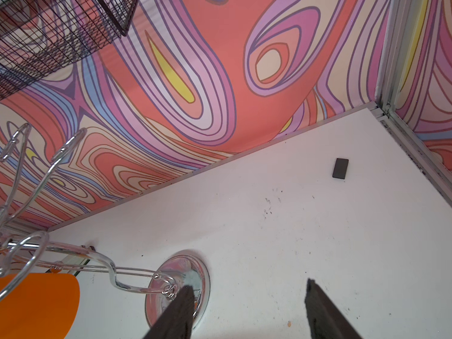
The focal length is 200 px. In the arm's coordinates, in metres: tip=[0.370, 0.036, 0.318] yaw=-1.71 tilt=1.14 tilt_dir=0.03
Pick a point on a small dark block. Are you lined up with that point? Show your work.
Small dark block: at (341, 164)
Spot straight below the gripper: (309, 328)
Error right in the image ≈ 0.124 m
Error up in the image ≈ 0.276 m
Image right, in the arm's axes = (cos(yaw), sin(yaw)) = (cos(-1.71), sin(-1.71)) = (-0.139, -0.990)
Image up, in the arm's axes = (-sin(yaw), cos(yaw)) = (0.990, -0.139)
Move = error right × image right + error up × image up = 0.124 × (-0.139, -0.990) + 0.276 × (0.990, -0.139) = (0.256, -0.161) m
Goal = tip + move = (0.370, 0.036) + (0.256, -0.161) = (0.626, -0.125) m
Distance to move = √(0.256² + (-0.161)²) = 0.302 m
Lined up (within 0.02 m)? 0.302 ≥ 0.02, so no
